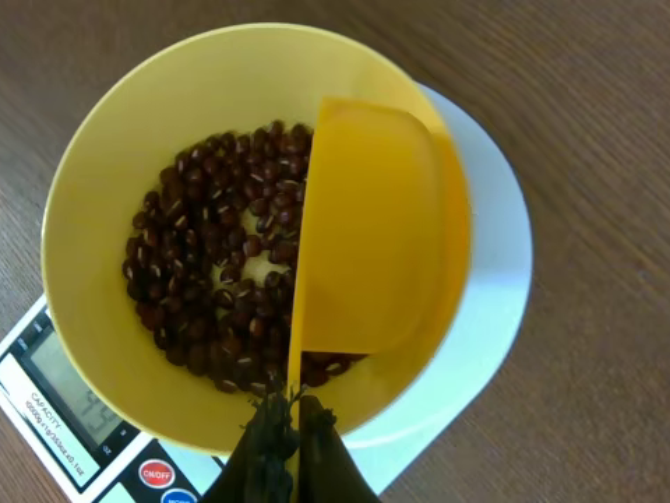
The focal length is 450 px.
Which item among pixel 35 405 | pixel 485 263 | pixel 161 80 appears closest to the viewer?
pixel 161 80

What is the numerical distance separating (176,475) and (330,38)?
166 mm

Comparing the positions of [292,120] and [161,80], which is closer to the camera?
[161,80]

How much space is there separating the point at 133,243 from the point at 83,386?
2.99 inches

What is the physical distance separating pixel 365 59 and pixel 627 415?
17.1 cm

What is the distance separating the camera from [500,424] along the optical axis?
19.0 cm

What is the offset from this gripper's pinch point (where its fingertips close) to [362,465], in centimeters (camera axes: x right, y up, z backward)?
(1.8, -4.4, -7.2)

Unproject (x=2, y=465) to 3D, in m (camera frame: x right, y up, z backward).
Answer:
(-0.153, -0.099, -0.194)

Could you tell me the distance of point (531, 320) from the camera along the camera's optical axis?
19.7 cm

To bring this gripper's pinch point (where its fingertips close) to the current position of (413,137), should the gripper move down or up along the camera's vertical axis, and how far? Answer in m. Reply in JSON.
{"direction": "up", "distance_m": 0.065}

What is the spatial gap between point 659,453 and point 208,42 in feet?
0.727

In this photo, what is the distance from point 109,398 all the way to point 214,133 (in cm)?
9.5

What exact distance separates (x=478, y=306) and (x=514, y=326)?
16 millimetres

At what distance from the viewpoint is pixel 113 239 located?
14.6 centimetres

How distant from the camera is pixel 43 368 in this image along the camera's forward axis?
0.600 feet

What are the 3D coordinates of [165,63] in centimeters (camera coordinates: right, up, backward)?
(-5.1, 5.6, -13.1)

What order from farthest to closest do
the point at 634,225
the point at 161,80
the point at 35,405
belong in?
the point at 634,225, the point at 35,405, the point at 161,80

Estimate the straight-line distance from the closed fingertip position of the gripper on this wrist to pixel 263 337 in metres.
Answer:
0.056

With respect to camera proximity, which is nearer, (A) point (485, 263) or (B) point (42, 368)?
(A) point (485, 263)

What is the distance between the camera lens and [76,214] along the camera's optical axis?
0.133 m

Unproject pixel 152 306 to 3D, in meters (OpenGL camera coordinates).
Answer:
(-0.061, -0.019, -0.148)

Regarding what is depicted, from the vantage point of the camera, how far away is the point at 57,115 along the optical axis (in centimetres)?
22.4

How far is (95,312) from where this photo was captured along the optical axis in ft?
0.433

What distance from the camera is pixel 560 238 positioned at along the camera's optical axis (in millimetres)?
203

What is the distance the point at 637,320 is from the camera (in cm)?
19.6

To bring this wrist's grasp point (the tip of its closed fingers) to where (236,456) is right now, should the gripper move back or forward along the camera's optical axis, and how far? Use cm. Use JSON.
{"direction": "back", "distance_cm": 2.9}
